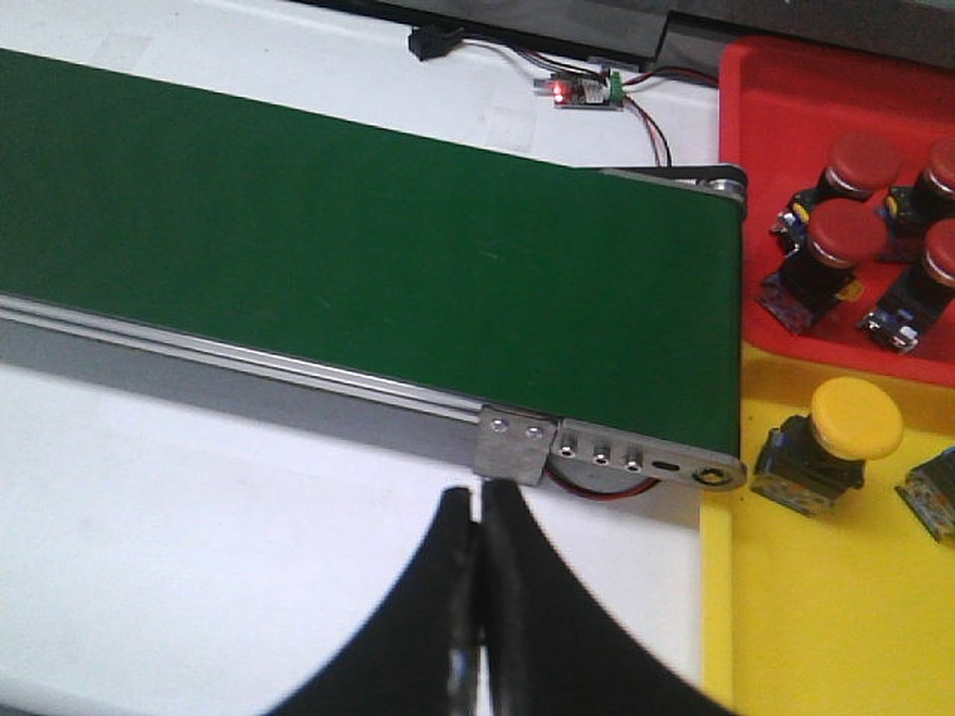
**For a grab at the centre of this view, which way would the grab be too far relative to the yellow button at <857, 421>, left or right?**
left

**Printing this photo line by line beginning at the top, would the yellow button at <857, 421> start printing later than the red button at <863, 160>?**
yes

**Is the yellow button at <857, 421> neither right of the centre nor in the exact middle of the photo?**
no

